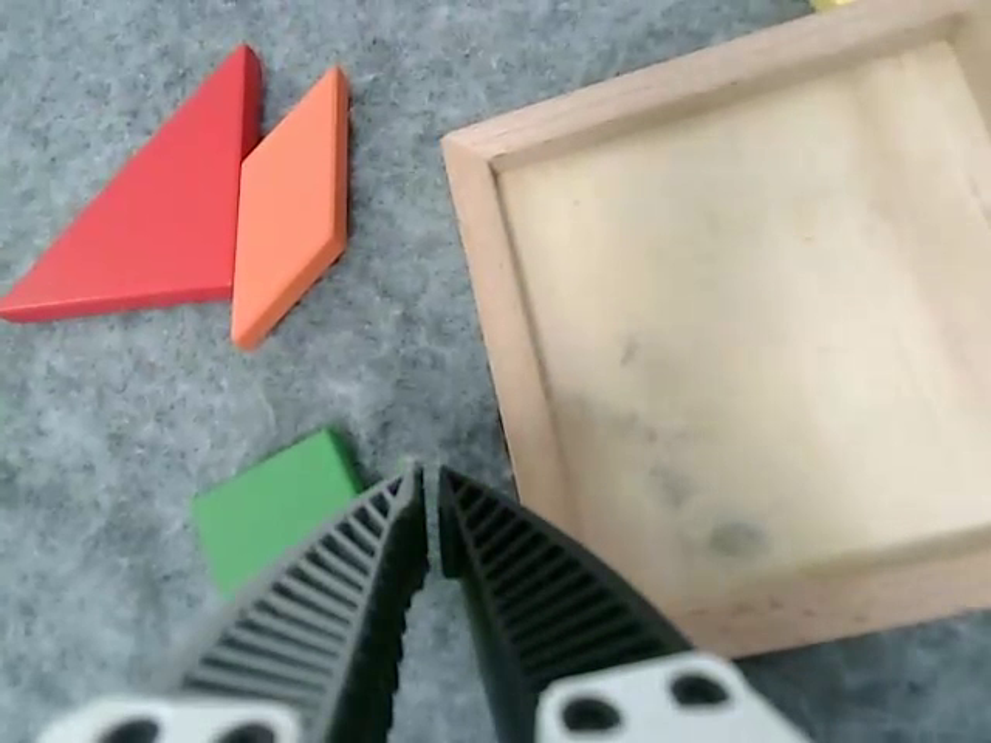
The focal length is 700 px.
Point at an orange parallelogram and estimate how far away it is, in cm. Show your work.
Pixel: (293, 200)
Opposite edges: (238, 205), (348, 212)
Size in pixels = √((348 - 238)² + (212 - 205)²) = 110 px
Actual size ≈ 2.7 cm
Depth = focal length × actual size / size in pixels = 700 × 2.7 / 110 = 17.2 cm
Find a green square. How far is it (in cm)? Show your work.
Pixel: (271, 503)
Opposite edges: (203, 551), (356, 460)
Size in pixels = √((356 - 203)² + (551 - 460)²) = 178 px
Actual size ≈ 3.7 cm
Depth = focal length × actual size / size in pixels = 700 × 3.7 / 178 = 14.6 cm
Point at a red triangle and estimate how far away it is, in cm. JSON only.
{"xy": [161, 232], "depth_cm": 16.8}
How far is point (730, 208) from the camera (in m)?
0.15
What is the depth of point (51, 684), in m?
0.15
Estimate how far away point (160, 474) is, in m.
0.16
